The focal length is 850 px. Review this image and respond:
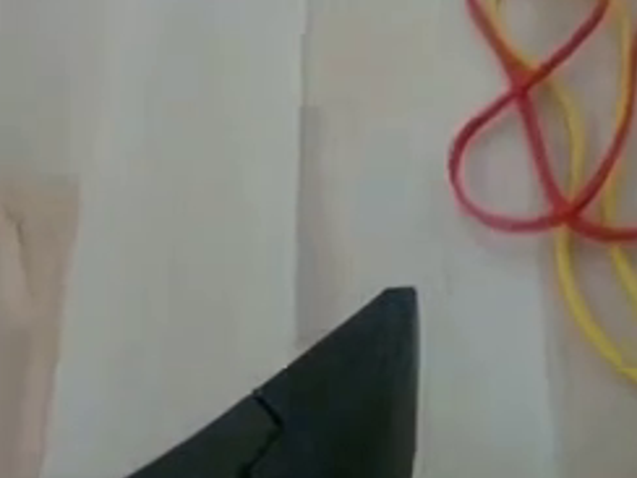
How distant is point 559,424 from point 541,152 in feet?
0.17

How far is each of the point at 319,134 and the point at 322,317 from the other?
38mm

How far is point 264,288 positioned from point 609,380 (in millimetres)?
65

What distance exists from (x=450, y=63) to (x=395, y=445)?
4.11 inches

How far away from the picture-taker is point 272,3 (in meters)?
0.18

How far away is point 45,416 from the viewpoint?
6.35 inches

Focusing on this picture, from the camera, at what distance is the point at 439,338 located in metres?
0.15

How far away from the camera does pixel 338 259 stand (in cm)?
16.3

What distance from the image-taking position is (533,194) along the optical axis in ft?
0.53

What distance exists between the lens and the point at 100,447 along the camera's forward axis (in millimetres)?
158

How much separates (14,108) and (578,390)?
0.413 feet

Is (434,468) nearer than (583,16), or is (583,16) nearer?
(434,468)

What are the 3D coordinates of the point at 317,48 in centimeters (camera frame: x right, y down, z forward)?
(0.0, -4.0, 17.9)

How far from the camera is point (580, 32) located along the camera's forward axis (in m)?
0.17

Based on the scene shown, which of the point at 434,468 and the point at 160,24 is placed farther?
the point at 160,24

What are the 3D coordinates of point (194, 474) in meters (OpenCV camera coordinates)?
(-0.009, 0.017, 0.065)

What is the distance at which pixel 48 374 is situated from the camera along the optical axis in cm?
16.4

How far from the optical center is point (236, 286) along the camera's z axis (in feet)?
0.54

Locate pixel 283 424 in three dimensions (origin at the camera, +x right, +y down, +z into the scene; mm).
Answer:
(-2, 15, 71)

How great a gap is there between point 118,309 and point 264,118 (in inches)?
1.82

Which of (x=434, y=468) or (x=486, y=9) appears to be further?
(x=486, y=9)
